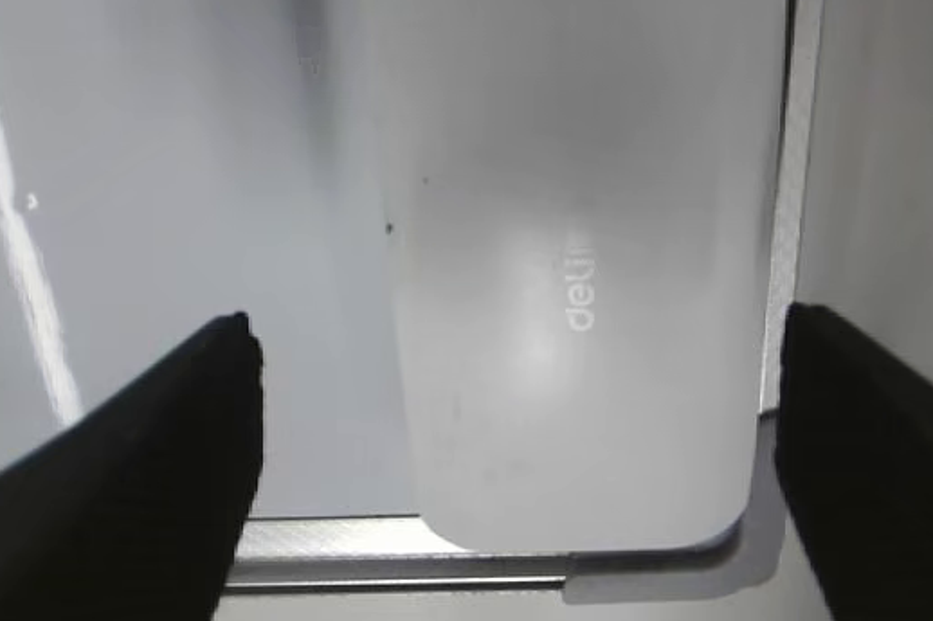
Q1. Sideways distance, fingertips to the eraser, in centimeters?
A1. right: 1 centimetre

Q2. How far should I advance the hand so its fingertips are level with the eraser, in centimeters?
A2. 2 centimetres

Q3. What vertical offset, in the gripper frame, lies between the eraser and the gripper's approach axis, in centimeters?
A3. up: 2 centimetres

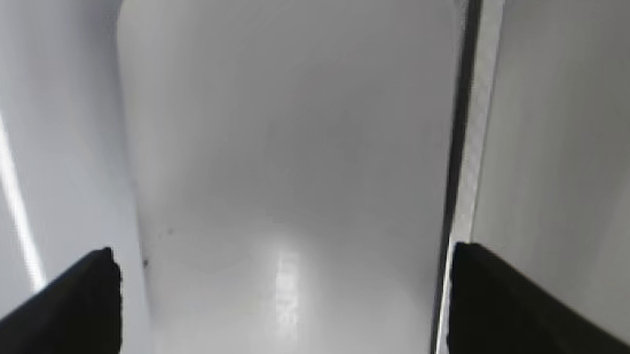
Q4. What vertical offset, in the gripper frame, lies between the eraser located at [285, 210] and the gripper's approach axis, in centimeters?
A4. up: 2 centimetres

